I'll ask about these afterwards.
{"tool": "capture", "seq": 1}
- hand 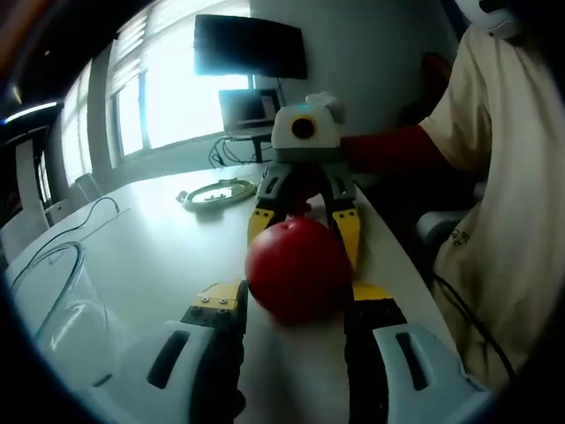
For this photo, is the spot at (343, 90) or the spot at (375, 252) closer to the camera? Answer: the spot at (375, 252)
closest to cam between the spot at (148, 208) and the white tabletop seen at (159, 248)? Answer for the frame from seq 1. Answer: the white tabletop seen at (159, 248)
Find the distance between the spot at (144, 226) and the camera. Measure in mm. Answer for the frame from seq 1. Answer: around 263 millimetres
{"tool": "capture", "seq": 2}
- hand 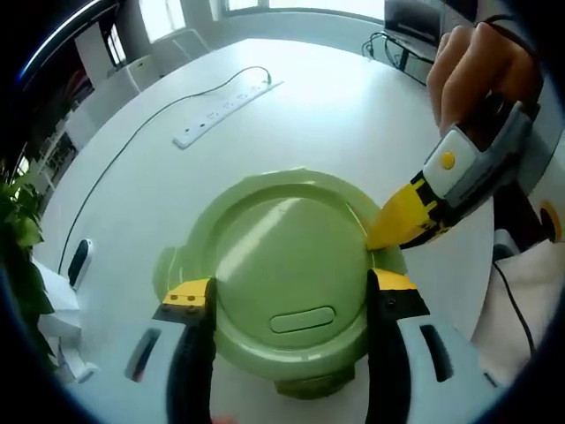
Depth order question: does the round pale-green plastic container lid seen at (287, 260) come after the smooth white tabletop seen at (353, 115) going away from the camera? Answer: no
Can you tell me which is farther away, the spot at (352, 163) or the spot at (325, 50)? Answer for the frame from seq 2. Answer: the spot at (325, 50)
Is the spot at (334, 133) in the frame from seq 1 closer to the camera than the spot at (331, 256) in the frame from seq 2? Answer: no
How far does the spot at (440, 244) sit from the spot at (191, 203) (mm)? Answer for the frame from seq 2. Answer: around 346 millimetres
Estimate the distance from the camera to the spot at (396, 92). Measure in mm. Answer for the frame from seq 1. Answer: around 905 millimetres
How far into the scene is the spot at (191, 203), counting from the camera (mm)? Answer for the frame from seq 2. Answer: around 231 millimetres
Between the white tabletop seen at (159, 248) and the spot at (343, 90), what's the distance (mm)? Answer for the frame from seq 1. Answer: around 1162 millimetres
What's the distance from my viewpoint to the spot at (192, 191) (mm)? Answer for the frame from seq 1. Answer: around 398 millimetres
